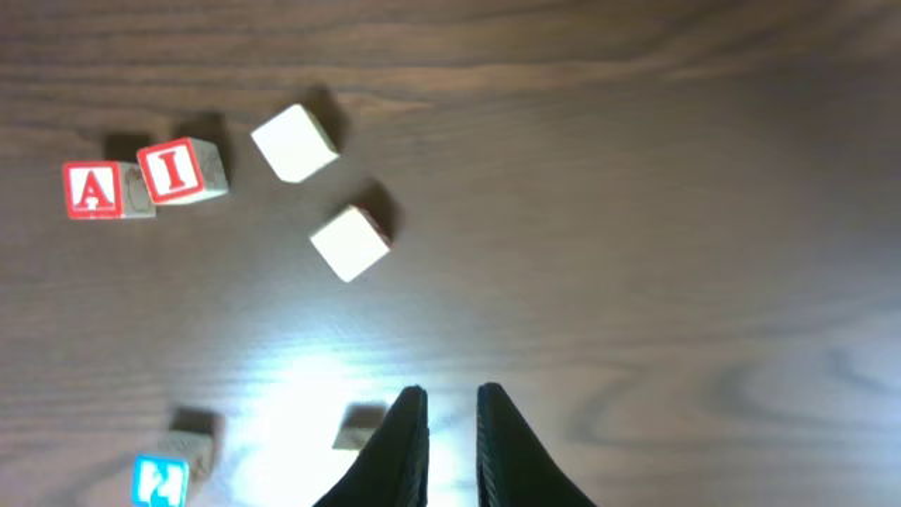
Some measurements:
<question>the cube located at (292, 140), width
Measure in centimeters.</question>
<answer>3.4 cm</answer>
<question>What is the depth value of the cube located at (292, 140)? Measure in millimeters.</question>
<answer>241 mm</answer>
